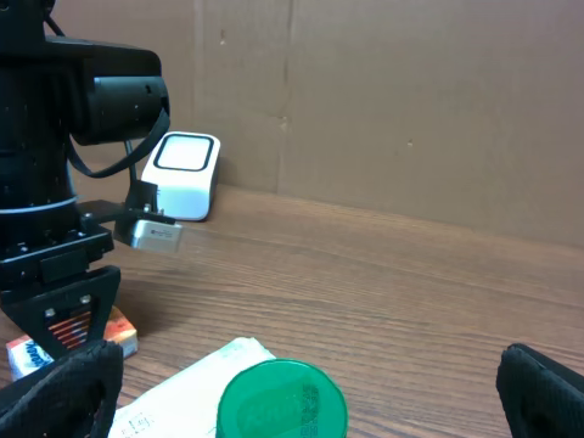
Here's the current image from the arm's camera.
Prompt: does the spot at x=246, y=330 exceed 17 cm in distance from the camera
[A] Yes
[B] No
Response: [A]

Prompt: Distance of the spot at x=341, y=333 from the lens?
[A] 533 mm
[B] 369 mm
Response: [B]

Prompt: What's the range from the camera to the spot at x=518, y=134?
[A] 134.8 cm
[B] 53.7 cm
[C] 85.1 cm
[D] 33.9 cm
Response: [B]

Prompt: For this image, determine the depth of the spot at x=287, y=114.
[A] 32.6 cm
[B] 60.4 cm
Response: [B]

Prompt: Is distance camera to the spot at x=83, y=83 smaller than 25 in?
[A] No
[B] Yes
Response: [B]

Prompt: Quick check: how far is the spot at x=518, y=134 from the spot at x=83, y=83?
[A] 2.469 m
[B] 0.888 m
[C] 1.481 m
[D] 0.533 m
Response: [D]

